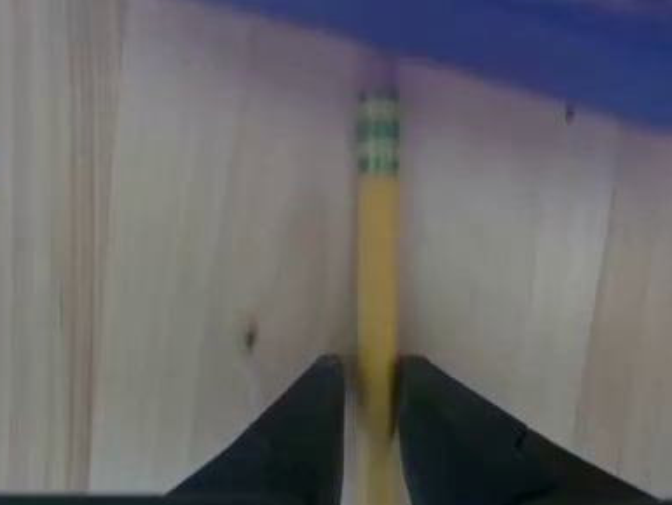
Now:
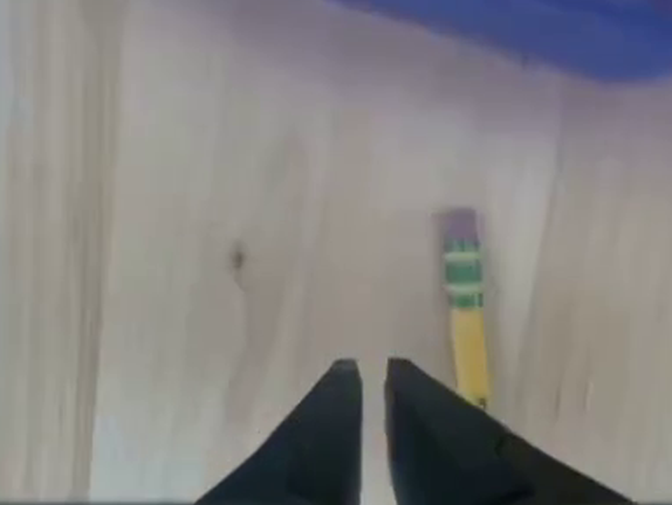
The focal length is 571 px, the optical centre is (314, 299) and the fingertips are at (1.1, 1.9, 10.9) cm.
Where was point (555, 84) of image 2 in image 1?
[607, 139]
